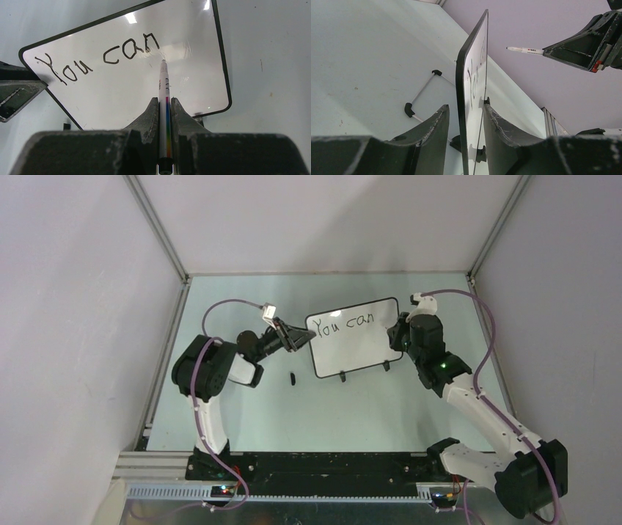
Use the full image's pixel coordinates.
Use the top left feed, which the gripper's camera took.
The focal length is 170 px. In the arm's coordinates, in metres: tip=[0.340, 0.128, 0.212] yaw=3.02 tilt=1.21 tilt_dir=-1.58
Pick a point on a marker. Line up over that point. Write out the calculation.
Marker: pixel (164, 81)
Going straight down, the gripper lands at: (166, 101)
Offset right in the image ≈ -0.003 m
Offset up in the image ≈ 0.020 m
Image right, in the arm's axes = (cos(yaw), sin(yaw)) = (cos(3.02), sin(3.02)) = (-0.993, 0.121)
Image up, in the arm's axes = (-sin(yaw), cos(yaw)) = (-0.121, -0.993)
Move = offset right × image right + offset up × image up = -0.003 × (-0.993, 0.121) + 0.020 × (-0.121, -0.993) = (0.001, -0.020) m
Target = tip + move = (0.340, 0.128) + (0.001, -0.020) = (0.341, 0.108) m
Length of the move = √(0.001² + (-0.020)²) = 0.02002 m
Lined up already (within 0.02 m)? 0.02002 ≥ 0.02, so no
